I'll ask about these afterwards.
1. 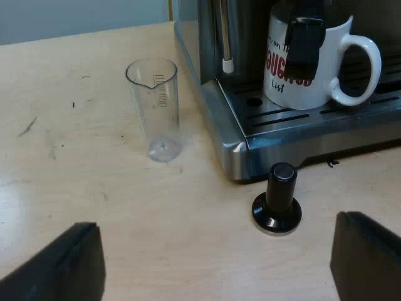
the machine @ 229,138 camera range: 15.6 in
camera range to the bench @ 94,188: 16.5 in
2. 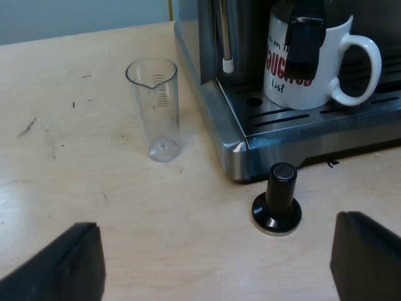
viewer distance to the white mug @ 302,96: 15.9 in
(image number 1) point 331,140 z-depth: 15.9 in
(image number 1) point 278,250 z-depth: 14.2 in
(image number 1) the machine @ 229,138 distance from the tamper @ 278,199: 3.3 in
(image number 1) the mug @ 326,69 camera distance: 15.1 in
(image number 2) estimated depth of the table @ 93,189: 16.5 in
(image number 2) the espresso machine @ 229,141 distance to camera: 15.5 in
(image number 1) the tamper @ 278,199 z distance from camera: 14.0 in
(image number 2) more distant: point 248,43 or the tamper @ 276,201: Point 248,43
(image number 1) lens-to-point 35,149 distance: 18.3 in
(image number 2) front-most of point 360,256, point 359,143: Point 360,256
